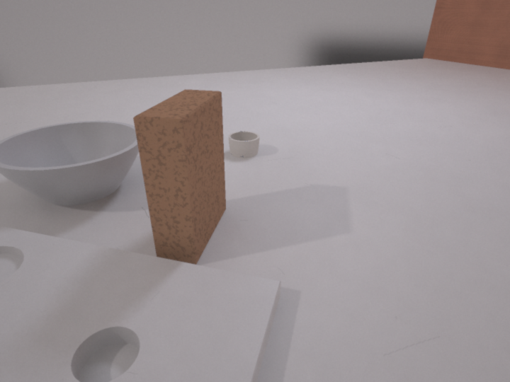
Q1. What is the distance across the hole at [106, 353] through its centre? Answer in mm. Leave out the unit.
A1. 24

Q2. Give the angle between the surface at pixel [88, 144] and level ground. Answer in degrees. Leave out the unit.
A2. 58

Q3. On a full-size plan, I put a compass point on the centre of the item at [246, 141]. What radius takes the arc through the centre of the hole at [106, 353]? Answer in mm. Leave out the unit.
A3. 231

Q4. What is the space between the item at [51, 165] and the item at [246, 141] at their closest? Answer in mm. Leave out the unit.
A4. 83

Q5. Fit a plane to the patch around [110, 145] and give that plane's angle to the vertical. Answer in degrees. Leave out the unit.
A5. 32

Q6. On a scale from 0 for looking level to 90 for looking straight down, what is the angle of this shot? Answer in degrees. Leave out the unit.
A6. 28

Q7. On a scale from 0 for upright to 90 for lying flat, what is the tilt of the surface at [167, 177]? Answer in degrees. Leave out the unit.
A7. 0

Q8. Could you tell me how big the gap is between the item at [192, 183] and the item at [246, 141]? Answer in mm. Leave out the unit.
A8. 92

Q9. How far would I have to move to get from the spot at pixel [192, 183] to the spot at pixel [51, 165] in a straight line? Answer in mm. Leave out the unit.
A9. 170

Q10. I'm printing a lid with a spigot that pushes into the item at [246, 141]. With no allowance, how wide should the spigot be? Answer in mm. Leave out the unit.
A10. 26

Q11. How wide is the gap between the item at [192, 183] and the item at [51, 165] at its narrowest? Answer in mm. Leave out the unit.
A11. 45

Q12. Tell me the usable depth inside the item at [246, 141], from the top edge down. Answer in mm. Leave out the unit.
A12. 14

